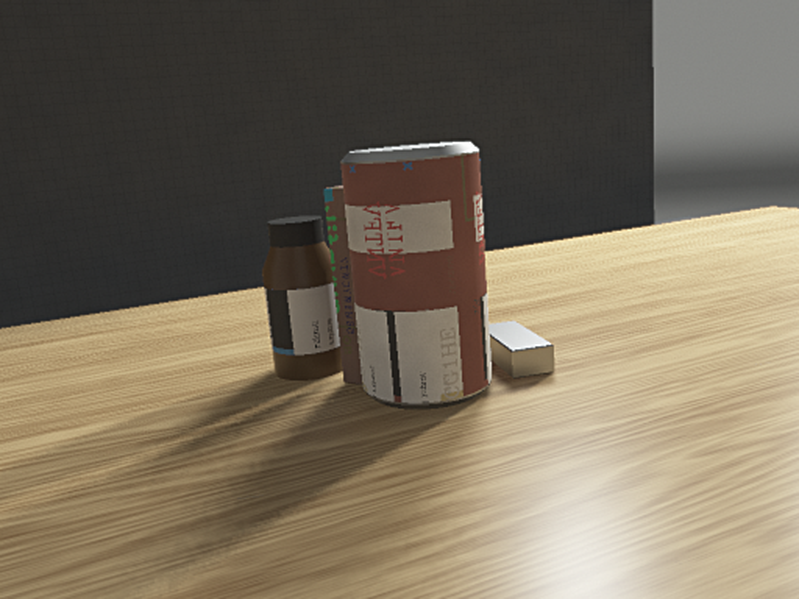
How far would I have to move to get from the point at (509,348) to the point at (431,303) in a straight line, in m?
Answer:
0.068
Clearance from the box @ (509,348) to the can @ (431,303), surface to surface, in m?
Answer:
0.011
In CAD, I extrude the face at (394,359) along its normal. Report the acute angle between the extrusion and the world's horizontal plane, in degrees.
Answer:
0
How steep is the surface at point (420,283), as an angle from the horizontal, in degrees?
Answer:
90
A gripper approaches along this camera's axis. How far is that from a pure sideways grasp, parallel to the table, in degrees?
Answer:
13
